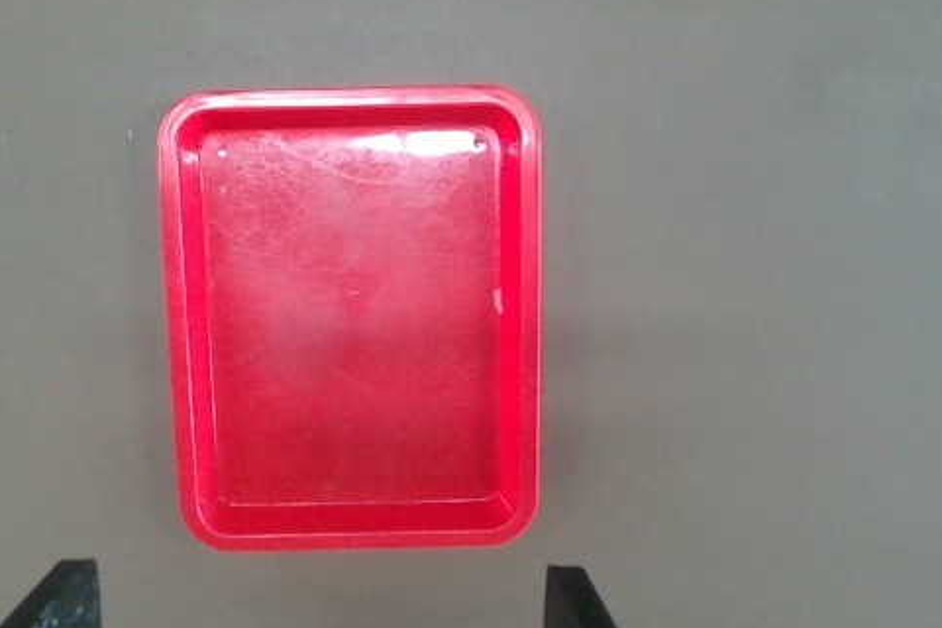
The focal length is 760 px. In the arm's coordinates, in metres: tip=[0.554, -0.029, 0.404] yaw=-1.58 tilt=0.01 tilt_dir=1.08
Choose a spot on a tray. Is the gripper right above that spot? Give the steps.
Tray: pixel (350, 318)
Spot straight below the gripper: (365, 324)
Gap right in the picture ≈ -0.012 m
Gap up in the picture ≈ 0.005 m
Picture right, in the arm's axes = (cos(yaw), sin(yaw)) = (cos(-1.58), sin(-1.58)) = (-0.009, -1.000)
Picture up, in the arm's axes = (-sin(yaw), cos(yaw)) = (1.000, -0.009)
Move = gap right × picture right + gap up × picture up = -0.012 × (-0.009, -1.000) + 0.005 × (1.000, -0.009) = (0.005, 0.012) m
Target = tip + move = (0.554, -0.029) + (0.005, 0.012) = (0.559, -0.017) m
Distance to move = √(0.005² + 0.012²) = 0.013 m
Lined up (within 0.02 m)? 0.013 < 0.02, so yes
